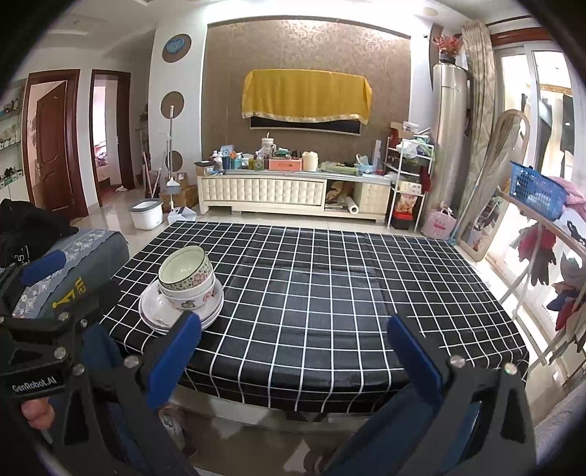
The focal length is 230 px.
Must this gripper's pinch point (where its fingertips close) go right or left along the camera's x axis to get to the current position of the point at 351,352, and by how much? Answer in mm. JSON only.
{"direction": "right", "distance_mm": 99}

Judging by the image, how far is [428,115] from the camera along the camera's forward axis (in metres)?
1.586

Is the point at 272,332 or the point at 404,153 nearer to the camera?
the point at 272,332

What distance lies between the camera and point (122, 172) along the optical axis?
8.665 feet

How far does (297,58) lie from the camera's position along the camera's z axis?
145.7 centimetres

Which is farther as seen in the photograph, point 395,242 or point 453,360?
point 395,242

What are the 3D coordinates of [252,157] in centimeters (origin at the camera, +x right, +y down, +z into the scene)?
(-35.6, -78.5, 180.2)

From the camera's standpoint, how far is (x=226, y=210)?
1948 millimetres

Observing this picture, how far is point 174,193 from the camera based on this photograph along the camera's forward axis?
1.649m

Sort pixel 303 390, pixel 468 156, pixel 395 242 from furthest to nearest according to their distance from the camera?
pixel 468 156 > pixel 395 242 > pixel 303 390

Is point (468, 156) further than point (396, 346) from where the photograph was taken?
Yes

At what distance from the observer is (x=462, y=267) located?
0.587 m

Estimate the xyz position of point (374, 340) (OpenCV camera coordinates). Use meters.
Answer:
(0.148, 0.170, 0.371)

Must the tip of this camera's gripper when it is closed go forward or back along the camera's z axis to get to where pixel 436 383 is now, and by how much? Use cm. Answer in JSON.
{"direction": "back", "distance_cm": 6.6}

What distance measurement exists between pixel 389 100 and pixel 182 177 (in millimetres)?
2045

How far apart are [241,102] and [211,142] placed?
0.480m

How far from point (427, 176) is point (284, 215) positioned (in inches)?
50.41

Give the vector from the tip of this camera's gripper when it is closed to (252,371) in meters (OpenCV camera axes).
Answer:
(-0.066, 0.155, 0.180)

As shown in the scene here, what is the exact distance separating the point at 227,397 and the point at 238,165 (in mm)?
1706

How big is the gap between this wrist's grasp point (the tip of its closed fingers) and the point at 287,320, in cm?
30.0

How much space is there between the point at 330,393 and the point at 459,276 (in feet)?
1.750

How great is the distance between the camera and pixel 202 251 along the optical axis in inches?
14.67

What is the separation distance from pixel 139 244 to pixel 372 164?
2080 mm

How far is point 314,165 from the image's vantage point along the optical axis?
168.8cm

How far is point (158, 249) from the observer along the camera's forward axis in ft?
1.979

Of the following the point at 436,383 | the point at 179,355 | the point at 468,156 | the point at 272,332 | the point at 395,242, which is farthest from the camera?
the point at 468,156

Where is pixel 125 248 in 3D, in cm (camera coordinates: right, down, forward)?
(-70.3, -0.1, 74.4)
